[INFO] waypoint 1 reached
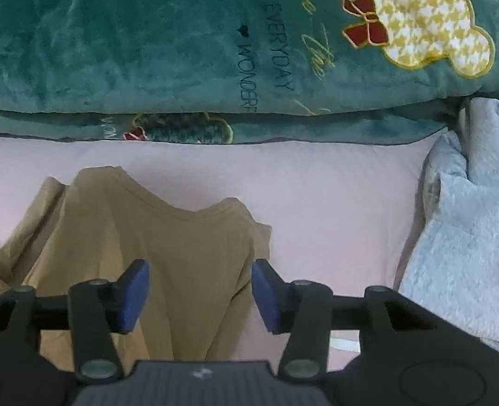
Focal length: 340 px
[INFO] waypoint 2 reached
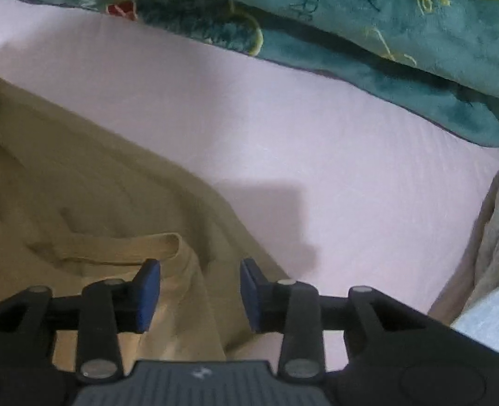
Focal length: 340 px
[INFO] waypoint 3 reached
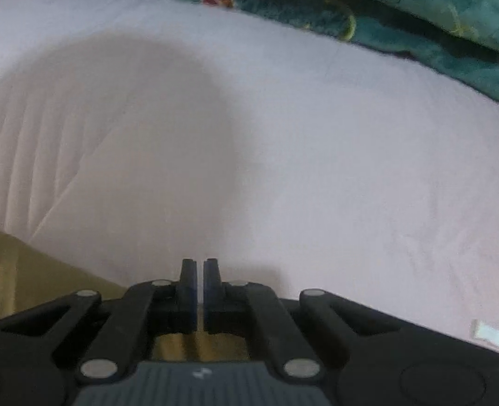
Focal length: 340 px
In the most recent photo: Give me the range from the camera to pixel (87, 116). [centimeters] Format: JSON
{"value_cm": 25.1}
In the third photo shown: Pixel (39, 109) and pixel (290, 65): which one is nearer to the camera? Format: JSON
{"value": "pixel (39, 109)"}
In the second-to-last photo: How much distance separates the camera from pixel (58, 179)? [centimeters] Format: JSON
{"value_cm": 26.6}
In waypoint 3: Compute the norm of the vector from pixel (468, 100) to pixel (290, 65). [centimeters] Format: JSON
{"value_cm": 25.7}
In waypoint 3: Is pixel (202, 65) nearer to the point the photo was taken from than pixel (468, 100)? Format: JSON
{"value": true}
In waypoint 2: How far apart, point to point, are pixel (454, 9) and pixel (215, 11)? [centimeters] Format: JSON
{"value_cm": 23.3}
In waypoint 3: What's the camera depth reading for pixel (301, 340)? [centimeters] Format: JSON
{"value_cm": 6.8}
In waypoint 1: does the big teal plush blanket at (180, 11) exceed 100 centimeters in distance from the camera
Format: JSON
{"value": false}
